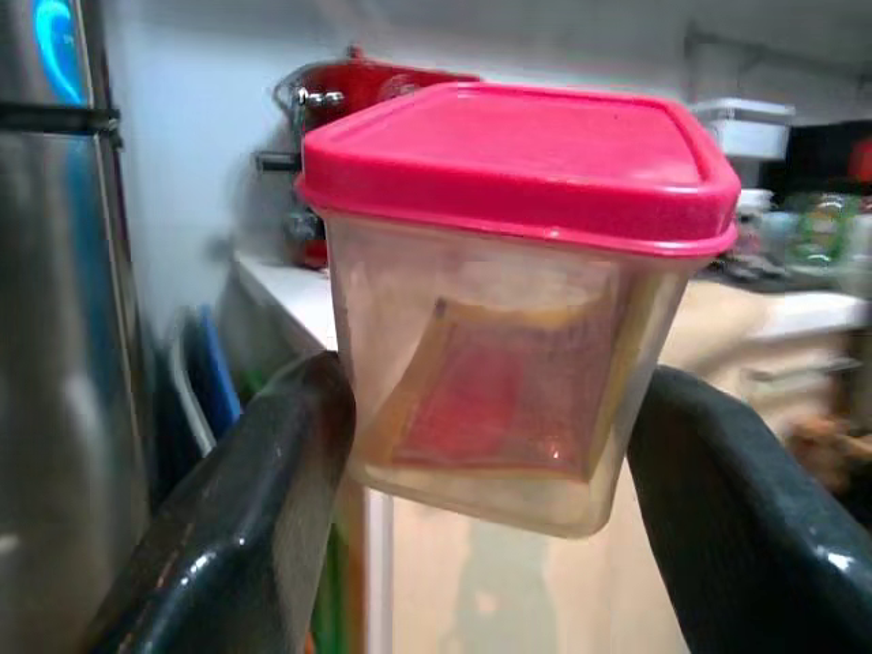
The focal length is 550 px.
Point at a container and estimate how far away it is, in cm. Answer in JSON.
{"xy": [519, 232], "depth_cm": 7.0}
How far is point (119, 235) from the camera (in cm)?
34.8
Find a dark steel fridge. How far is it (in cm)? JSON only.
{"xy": [56, 94], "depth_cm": 30.9}
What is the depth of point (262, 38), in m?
0.85
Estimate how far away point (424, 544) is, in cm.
52.7
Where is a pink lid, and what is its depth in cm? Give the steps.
Pixel: (606, 170)
Opposite edges: (307, 133), (739, 187)
Span in pixels = sqrt((739 - 307)**2 + (187 - 133)**2) = 435 px
Real span ~ 6.0 cm
Distance from the camera = focal length * real span / span in pixels = 550 * 6.0 / 435 = 7.6 cm
